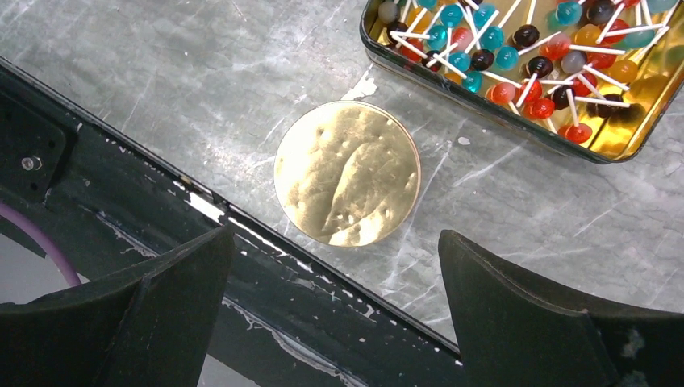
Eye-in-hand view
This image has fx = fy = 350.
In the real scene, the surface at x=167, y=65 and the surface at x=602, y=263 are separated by 35.5 centimeters, point to point.
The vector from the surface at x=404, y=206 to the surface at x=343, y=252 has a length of 9.4 centimeters.
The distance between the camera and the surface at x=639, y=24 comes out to 21.2 centimeters.
